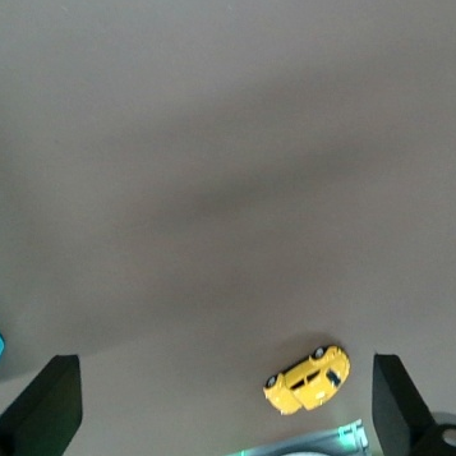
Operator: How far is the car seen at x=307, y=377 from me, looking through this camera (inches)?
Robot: 22.2 in.
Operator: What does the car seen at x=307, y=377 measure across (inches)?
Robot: 2.0 in.
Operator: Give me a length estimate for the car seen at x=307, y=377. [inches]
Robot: 4.2 in.
